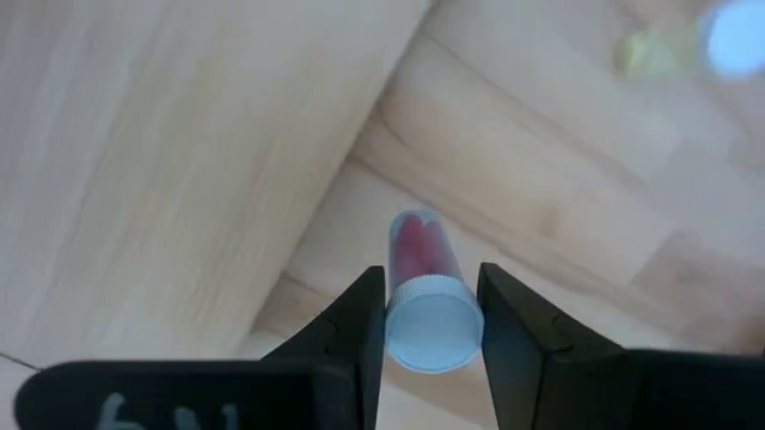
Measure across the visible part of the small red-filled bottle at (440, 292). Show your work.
True size ≈ 2.0 cm
Edges: (391, 292), (471, 292)
Size in pixels = 471 - 391 = 80 px
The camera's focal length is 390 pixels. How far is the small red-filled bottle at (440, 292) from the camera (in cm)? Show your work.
Distance from the camera = focal length * true size / size in pixels = 390 * 2.0 / 80 = 9.8 cm
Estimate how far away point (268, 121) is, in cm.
15.5
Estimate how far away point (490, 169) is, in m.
0.208
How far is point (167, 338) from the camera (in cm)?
18.2
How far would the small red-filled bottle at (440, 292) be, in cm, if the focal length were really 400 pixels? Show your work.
Distance from the camera = focal length * true size / size in pixels = 400 * 2.0 / 80 = 10.0 cm
